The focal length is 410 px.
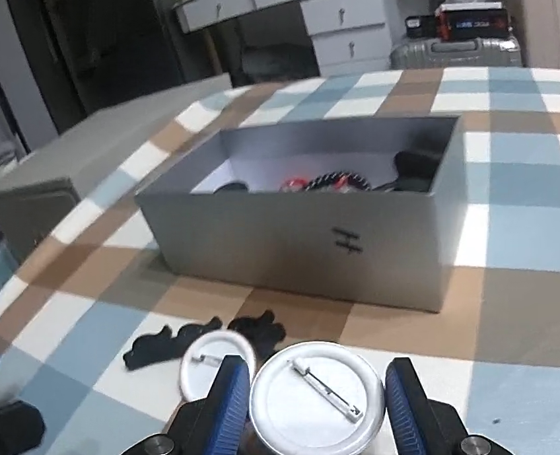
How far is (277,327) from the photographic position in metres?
0.190

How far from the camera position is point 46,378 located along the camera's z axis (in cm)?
22.1

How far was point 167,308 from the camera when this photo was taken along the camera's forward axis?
24.5 centimetres

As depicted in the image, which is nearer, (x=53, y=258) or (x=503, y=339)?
(x=503, y=339)

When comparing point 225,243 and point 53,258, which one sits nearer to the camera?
point 225,243

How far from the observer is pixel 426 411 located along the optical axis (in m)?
0.081

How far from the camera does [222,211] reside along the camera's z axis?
210 millimetres

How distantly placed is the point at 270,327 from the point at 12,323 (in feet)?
0.831

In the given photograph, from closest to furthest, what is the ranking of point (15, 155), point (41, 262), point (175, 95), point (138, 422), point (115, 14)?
point (138, 422) < point (41, 262) < point (175, 95) < point (15, 155) < point (115, 14)

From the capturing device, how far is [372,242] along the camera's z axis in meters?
0.174

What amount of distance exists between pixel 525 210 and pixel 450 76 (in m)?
0.352

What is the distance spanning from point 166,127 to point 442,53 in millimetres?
1071

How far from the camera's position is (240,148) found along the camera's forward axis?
1.010 ft

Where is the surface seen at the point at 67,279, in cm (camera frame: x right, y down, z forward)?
(-18.8, 4.1, 32.2)

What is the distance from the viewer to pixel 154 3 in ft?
5.630

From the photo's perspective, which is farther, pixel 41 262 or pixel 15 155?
pixel 15 155

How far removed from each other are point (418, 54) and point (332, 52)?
0.459 meters

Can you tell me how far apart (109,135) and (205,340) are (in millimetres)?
469

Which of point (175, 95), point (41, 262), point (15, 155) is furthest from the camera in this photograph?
point (15, 155)

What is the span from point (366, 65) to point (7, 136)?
2.816m

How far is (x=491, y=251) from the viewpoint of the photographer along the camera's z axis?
0.202m

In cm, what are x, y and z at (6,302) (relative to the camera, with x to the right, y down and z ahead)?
(-26.8, 6.5, 32.5)

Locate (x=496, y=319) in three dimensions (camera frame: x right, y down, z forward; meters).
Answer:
(0.099, 0.041, 0.164)
